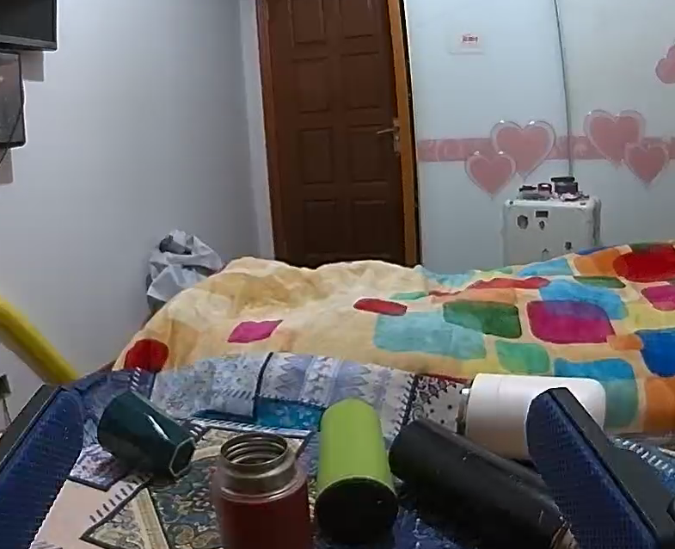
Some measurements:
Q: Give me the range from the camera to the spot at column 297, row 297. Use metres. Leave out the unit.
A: 1.110
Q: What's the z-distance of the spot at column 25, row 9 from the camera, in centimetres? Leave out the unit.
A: 126.9
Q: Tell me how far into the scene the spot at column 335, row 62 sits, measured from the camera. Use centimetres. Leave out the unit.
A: 290.4
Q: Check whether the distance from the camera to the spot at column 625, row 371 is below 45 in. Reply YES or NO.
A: YES
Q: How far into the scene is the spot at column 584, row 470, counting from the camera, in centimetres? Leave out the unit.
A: 8.9
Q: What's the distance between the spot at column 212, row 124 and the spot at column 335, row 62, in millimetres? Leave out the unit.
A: 814
